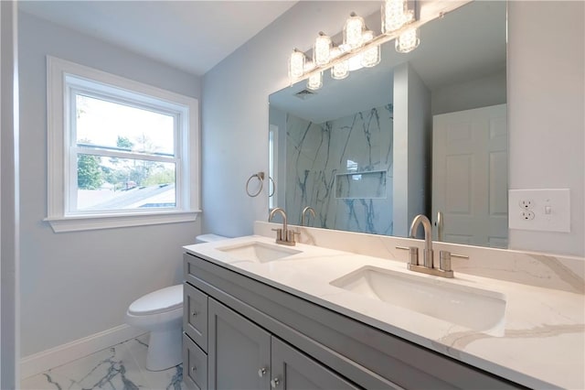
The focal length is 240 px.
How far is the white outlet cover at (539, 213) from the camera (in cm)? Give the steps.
Endpoints: (508, 211), (570, 211)
Actual span ≈ 20.5 cm
Apparent span = 570 − 508 = 62 px
Distance = focal length × actual span / apparent span = 240 × 20.5 / 62 = 79.4 cm
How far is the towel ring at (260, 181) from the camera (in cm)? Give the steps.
Endpoints: (254, 173), (254, 197)
Actual span ≈ 17.2 cm
Apparent span = 197 − 173 = 24 px
Distance = focal length × actual span / apparent span = 240 × 17.2 / 24 = 172.0 cm
